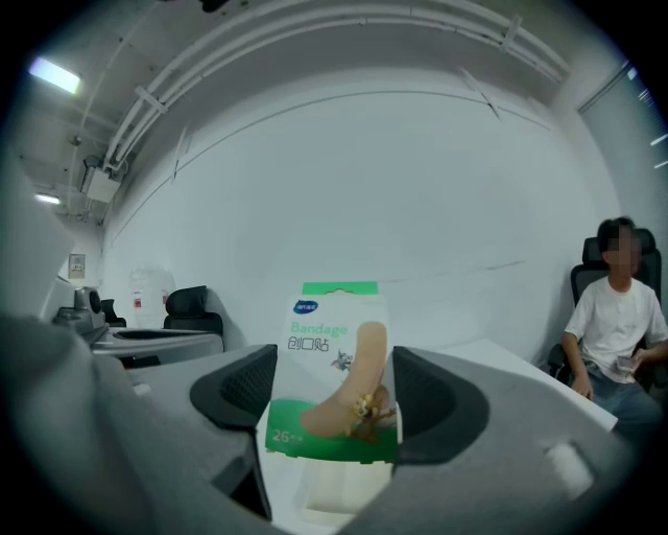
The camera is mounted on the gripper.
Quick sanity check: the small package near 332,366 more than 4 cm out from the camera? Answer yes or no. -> yes
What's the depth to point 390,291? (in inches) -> approx. 24.0 in
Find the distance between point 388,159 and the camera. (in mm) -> approx. 622 mm
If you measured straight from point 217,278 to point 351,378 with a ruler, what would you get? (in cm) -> approx. 92.8 cm
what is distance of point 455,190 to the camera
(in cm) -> approx. 57.3 cm
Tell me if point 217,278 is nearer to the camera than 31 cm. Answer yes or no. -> no
